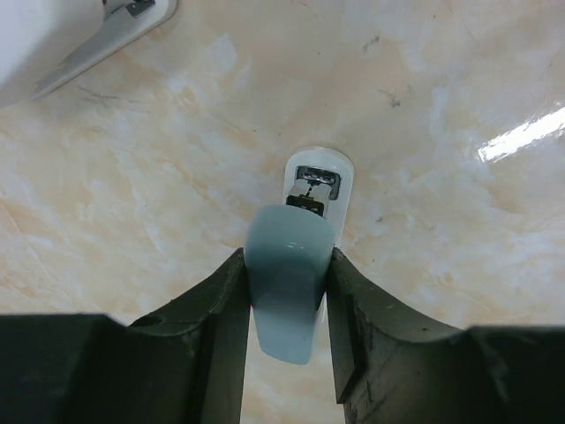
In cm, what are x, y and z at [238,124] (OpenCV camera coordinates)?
(-2.2, -3.9, 15.5)

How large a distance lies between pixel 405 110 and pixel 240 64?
6.8 cm

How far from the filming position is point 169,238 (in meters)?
0.207

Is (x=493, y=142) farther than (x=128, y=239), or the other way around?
(x=128, y=239)

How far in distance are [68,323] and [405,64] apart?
0.128m

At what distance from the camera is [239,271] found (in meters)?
0.114

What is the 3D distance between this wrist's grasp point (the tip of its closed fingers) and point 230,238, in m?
0.055

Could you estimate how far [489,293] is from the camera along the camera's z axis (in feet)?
0.544

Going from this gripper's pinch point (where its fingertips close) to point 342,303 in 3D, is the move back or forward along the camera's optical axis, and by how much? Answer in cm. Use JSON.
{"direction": "back", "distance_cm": 5.9}

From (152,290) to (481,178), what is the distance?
0.698ft

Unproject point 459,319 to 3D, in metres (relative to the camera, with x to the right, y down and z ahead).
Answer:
(0.090, 0.056, 0.179)

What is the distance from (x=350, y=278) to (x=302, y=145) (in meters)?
0.069

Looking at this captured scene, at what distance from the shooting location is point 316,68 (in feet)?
0.436

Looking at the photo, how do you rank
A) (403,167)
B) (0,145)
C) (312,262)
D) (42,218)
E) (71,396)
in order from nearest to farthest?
(71,396), (312,262), (403,167), (0,145), (42,218)

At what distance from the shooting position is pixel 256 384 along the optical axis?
0.307 ft

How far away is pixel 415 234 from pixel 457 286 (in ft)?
0.122

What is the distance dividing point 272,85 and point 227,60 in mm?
21

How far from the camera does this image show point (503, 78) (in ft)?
0.385

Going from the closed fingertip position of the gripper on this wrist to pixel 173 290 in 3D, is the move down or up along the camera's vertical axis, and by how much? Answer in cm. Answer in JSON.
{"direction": "down", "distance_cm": 3.4}

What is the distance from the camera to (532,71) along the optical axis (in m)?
0.114

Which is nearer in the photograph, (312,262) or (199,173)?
(312,262)

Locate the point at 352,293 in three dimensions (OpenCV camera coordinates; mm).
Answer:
(18, 22, 93)

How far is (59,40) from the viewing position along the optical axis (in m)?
0.100

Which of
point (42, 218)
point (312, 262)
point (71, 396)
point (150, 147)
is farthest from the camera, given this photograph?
point (42, 218)

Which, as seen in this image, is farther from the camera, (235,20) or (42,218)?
(42,218)

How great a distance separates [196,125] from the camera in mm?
161

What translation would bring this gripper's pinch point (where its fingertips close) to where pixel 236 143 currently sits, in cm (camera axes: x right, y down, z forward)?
(-2.5, -5.1, 1.1)
